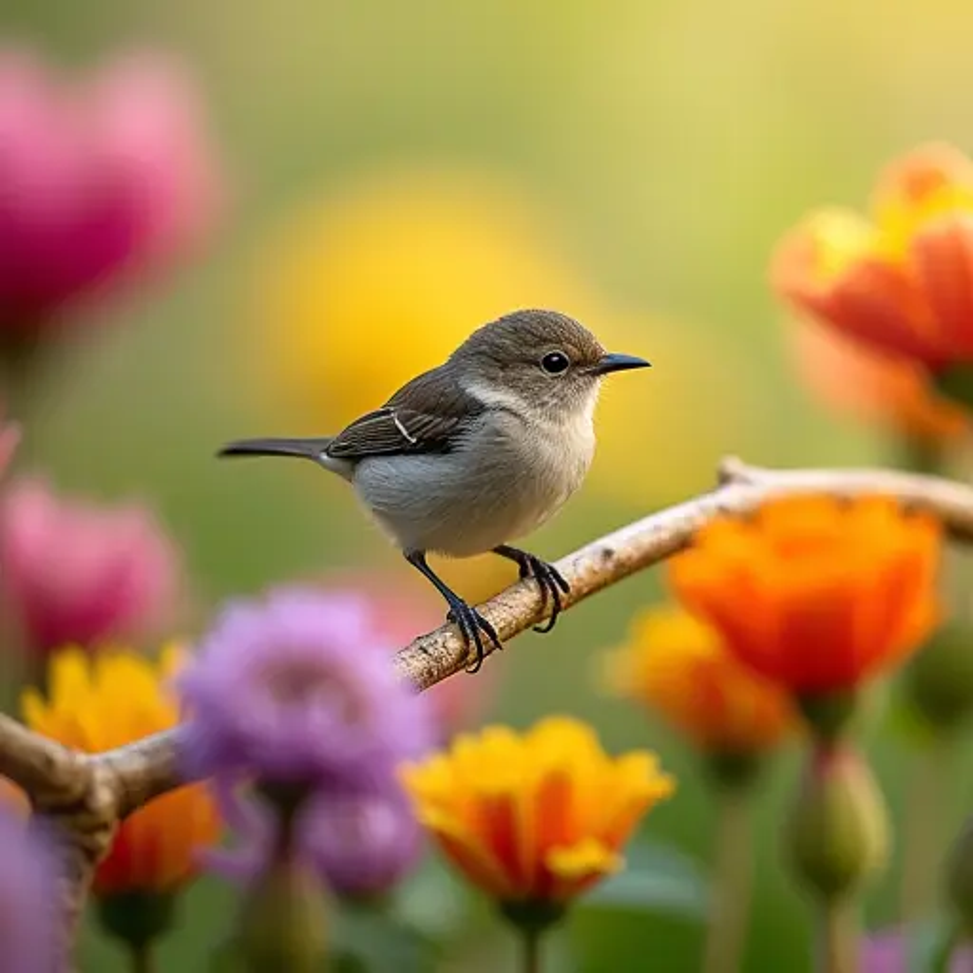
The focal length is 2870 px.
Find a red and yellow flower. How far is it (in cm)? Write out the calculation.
Location: (534, 808)
Opposite edges: (417, 810), (671, 793)
Span in pixels = √((671 - 417)² + (810 - 793)²) = 255 px
Real span ≈ 4.7 cm
Depth = focal length · real span / span in pixels = 2870 · 4.7 / 255 = 52.9 cm
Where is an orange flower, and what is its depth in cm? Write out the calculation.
Location: (816, 588)
Opposite edges: (675, 590), (934, 586)
Span in pixels = √((934 - 675)² + (590 - 586)²) = 259 px
Real span ≈ 5.1 cm
Depth = focal length · real span / span in pixels = 2870 · 5.1 / 259 = 56.5 cm
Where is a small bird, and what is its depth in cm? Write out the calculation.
Location: (474, 451)
Opposite edges: (379, 523), (629, 356)
Span in pixels = √((629 - 379)² + (523 - 356)²) = 301 px
Real span ≈ 7.4 cm
Depth = focal length · real span / span in pixels = 2870 · 7.4 / 301 = 70.6 cm
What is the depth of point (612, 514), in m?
1.007
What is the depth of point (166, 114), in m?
0.745
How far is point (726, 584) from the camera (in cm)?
56.0
